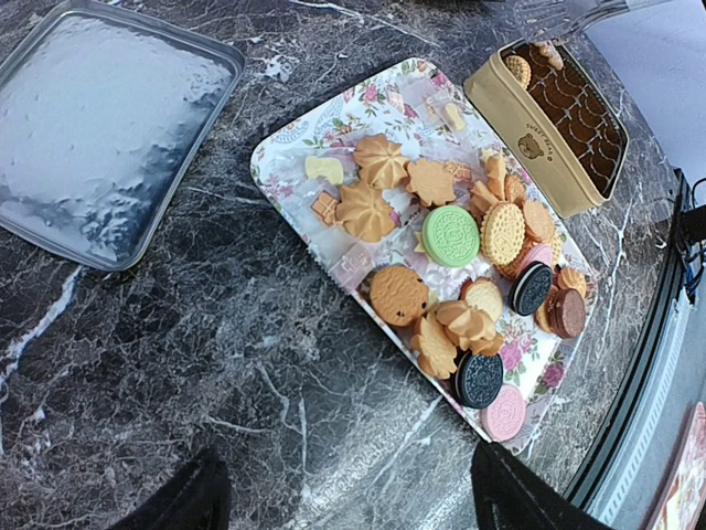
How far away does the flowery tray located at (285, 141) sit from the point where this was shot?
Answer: I'd estimate 24.4 cm.
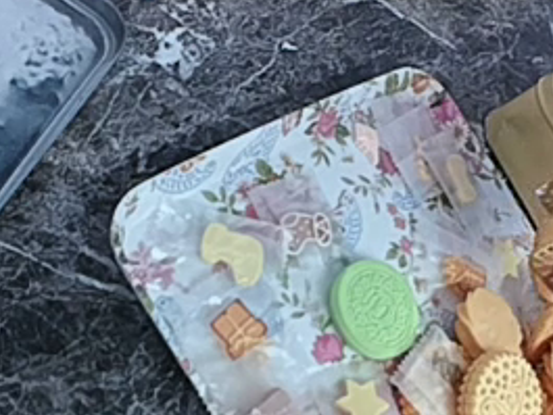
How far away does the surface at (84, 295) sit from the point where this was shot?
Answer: I'd estimate 25.5 cm.
